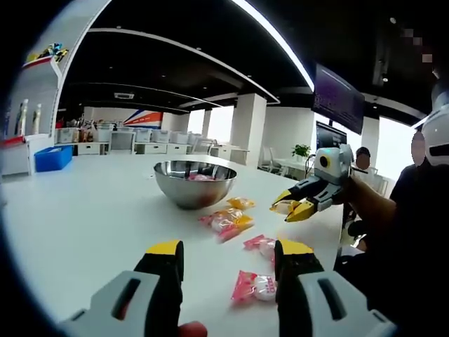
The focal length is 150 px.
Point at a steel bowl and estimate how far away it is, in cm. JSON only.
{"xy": [193, 182], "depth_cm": 25.5}
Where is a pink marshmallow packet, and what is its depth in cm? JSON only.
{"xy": [253, 286], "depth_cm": 12.7}
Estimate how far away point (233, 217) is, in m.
0.289
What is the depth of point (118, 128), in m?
1.721
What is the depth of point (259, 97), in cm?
431.3
